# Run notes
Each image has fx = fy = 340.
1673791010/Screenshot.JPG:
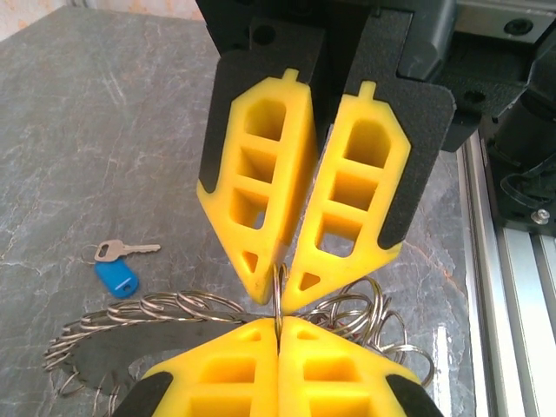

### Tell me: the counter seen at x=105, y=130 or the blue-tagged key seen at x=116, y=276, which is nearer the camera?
the blue-tagged key

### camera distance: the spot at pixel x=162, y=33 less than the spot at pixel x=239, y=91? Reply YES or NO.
NO

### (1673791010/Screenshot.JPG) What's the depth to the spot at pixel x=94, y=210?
roughly 32.4cm

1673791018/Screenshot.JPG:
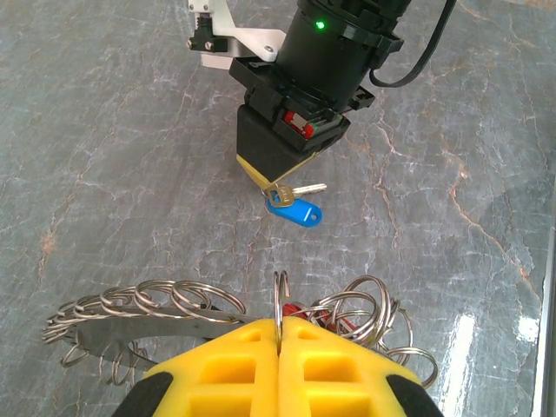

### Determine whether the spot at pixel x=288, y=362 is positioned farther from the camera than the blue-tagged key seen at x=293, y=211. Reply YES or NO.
NO

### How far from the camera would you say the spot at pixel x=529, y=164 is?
roughly 31.5cm

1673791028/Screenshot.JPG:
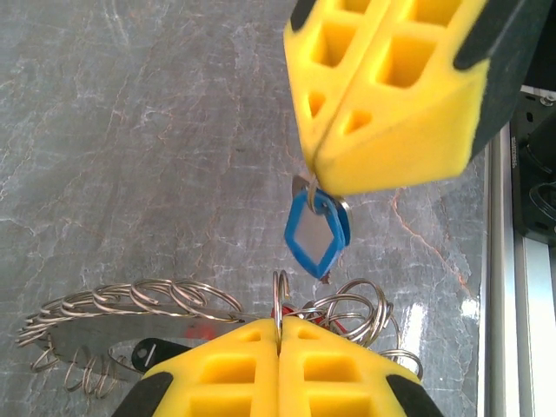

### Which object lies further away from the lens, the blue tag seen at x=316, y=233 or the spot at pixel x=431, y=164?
the blue tag seen at x=316, y=233

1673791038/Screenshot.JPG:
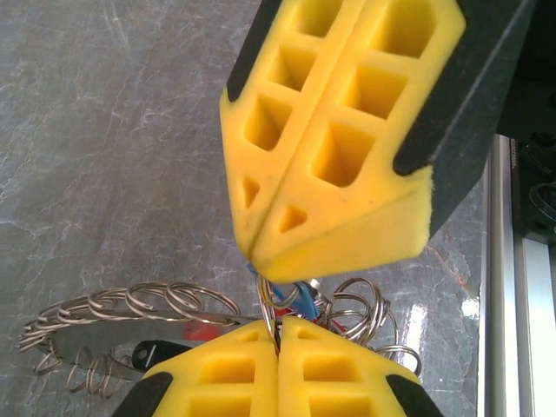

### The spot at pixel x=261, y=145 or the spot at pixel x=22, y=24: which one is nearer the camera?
the spot at pixel x=261, y=145

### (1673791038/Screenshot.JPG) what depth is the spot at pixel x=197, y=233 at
roughly 27.4cm

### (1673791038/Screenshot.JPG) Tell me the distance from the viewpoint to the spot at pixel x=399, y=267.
roughly 27.2cm

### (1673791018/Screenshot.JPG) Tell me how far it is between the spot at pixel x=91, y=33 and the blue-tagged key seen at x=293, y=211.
roughly 36.0cm

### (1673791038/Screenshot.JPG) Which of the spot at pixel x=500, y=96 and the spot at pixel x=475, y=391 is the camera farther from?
the spot at pixel x=475, y=391

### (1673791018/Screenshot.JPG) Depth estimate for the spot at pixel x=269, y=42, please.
roughly 22.0cm

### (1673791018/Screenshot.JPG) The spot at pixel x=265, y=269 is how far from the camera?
roughly 26.1cm

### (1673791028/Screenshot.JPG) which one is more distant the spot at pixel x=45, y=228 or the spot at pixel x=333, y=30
the spot at pixel x=45, y=228

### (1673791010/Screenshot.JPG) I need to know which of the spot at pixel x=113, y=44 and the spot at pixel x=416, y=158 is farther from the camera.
the spot at pixel x=113, y=44

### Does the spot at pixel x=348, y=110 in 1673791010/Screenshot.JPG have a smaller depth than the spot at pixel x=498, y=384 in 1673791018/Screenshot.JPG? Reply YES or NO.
YES

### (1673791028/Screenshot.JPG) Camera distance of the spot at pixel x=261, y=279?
roughly 25.7cm

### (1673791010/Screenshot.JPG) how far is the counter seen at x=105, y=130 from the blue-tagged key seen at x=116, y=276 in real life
roughly 20.9cm

